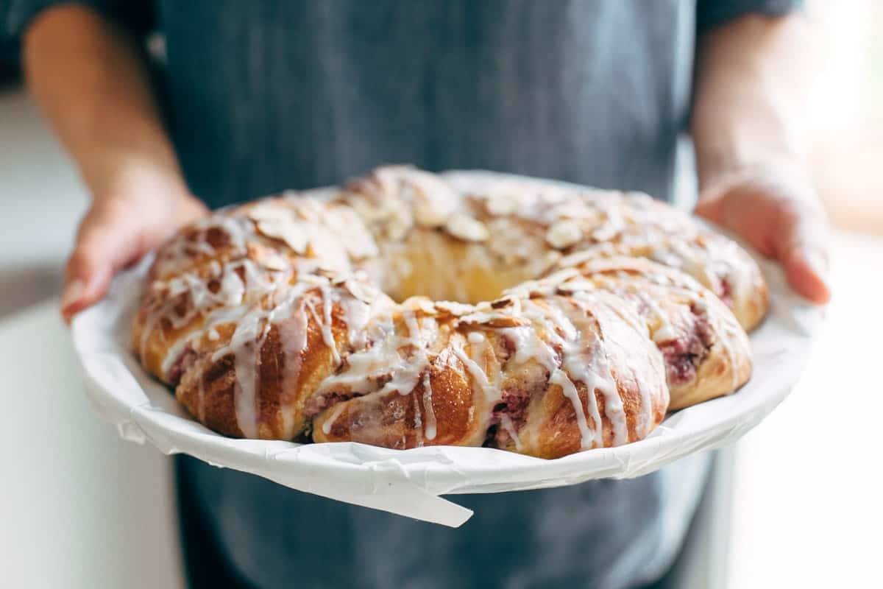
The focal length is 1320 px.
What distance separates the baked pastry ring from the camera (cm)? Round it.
56 cm.
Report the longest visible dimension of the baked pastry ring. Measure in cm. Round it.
28 cm.
